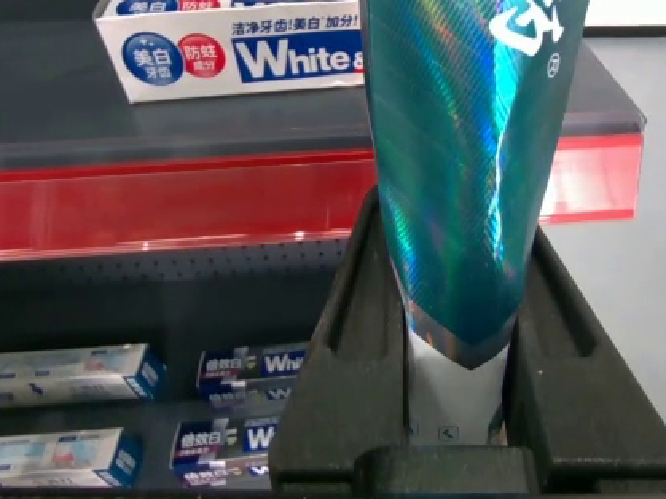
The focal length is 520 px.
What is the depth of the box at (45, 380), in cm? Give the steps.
Physical size ≈ 5.9 cm
Edge pixels: (43, 352), (47, 404)
Apparent size = √((47 - 43)² + (404 - 352)²) = 52 px
Distance = focal length · physical size / apparent size = 520 · 5.9 / 52 = 59.0 cm
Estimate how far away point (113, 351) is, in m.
0.595
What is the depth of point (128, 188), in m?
0.238
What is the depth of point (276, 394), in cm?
57.5
